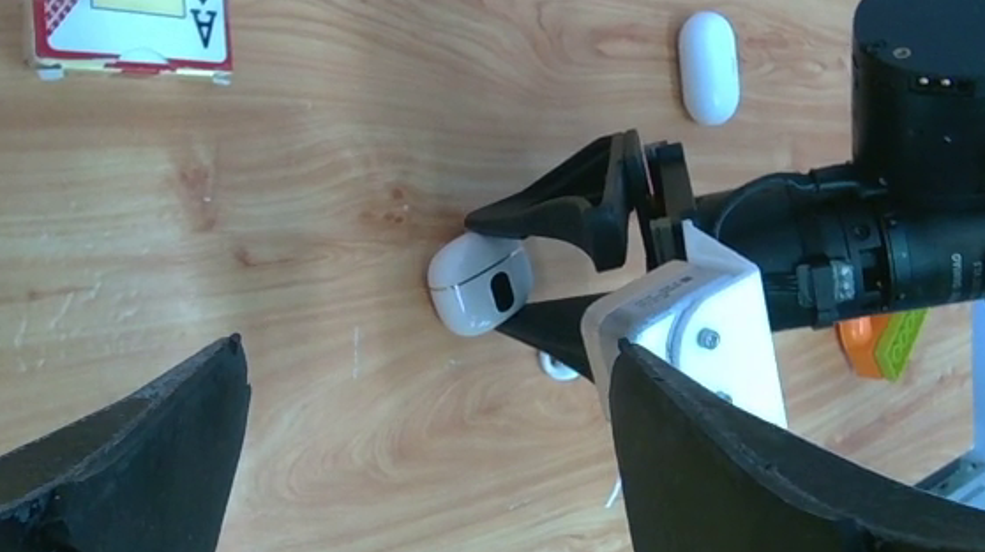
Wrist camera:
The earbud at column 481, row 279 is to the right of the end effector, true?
yes
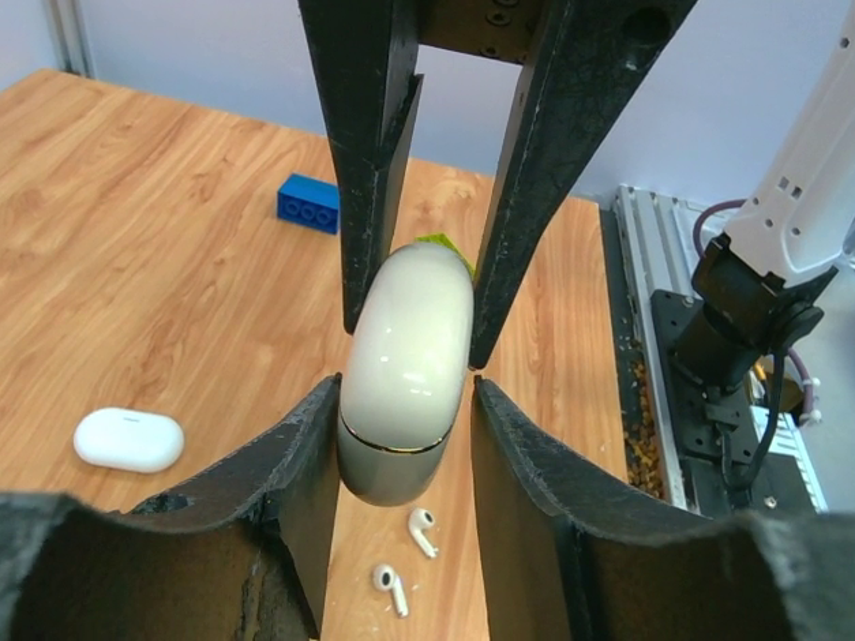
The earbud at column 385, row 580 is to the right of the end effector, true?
no
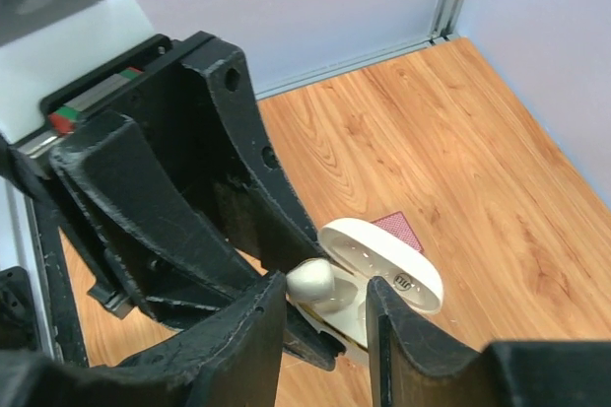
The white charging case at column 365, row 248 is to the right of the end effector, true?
yes
